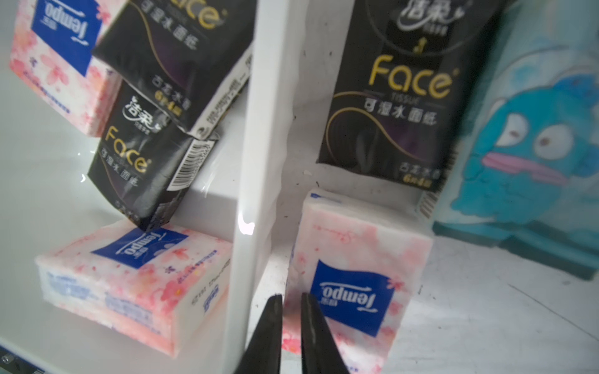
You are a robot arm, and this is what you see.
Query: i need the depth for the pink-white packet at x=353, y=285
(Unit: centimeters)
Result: 7.8
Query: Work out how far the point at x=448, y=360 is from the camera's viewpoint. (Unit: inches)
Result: 4.6
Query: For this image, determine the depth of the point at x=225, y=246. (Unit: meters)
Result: 0.115
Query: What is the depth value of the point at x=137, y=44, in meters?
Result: 0.081
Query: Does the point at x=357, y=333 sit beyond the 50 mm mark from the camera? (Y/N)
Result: Y
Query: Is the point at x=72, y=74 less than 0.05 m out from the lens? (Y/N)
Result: N
